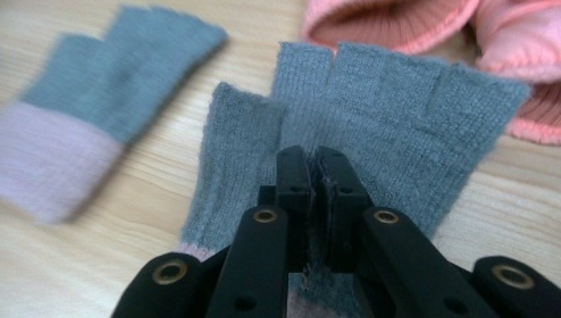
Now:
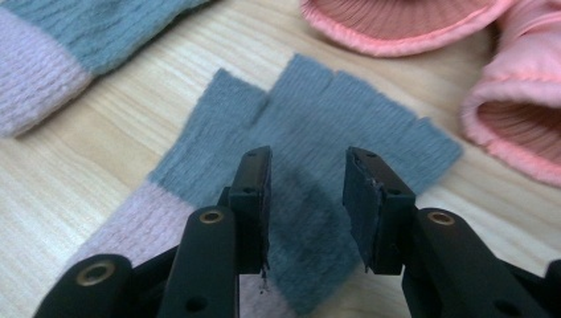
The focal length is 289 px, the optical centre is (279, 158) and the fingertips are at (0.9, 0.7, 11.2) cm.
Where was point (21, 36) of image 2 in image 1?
[53, 126]
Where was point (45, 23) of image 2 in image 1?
[70, 108]
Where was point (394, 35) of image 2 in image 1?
[388, 47]
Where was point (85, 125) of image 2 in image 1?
[129, 193]
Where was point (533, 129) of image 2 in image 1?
[530, 102]
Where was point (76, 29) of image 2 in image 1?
[101, 108]
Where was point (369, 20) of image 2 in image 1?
[363, 39]
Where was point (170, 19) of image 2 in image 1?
[182, 77]
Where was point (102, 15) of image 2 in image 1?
[121, 89]
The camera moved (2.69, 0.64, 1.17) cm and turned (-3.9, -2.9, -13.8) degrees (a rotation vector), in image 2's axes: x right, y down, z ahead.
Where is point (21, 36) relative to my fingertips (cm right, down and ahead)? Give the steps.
Same point in image 1: (53, 126)
Lens distortion: small
With the camera's turn undone = (53, 126) rotated by (3.9, 2.9, 13.8) degrees = (88, 57)
Disparity in x = 88 − 21 = 67 px
Pixels from centre = 88 − 279 = -191 px
Depth = (focal length × move right − pixels from centre × move ahead) ÷ disparity = (289 × 2.69 − (-191) × 1.17) ÷ 67 = (777.41 − (-223.47)) ÷ 67 = 1000.88 ÷ 67 = 14.9 cm
Right of the camera = (x − centre x) × depth ÷ focal length = (21 − 279) × 14.9 ÷ 289 = -13.3 cm
Down from the camera = (y − centre y) × depth ÷ focal length = (36 − 158) × 14.9 ÷ 289 = -6.3 cm
Offset = (right, down, depth) − fingertips = (-13.3, -6.3, 14.9) − (0.9, 0.7, 11.2) = (-14.2, -7.0, 3.7) cm
Between the fingers? no
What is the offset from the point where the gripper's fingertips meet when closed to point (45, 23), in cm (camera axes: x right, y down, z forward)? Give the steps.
Same point in image 1: (70, 108)
Lens distortion: small
With the camera's turn undone = (70, 108) rotated by (3.9, 2.9, 13.8) degrees = (107, 43)
Disparity in x = 107 − 45 = 62 px
Pixels from centre = 107 − 279 = -172 px
Depth = (focal length × move right − pixels from centre × move ahead) ÷ disparity = (289 × 2.69 − (-172) × 1.17) ÷ 62 = (777.41 − (-201.24)) ÷ 62 = 978.65 ÷ 62 = 15.8 cm
Right of the camera ≈ -13.0 cm
Down from the camera ≈ -7.5 cm
Offset = (right, down, depth) − fingertips = (-13.0, -7.5, 15.8) − (0.9, 0.7, 11.2) = (-13.9, -8.2, 4.6) cm
Between the fingers? no
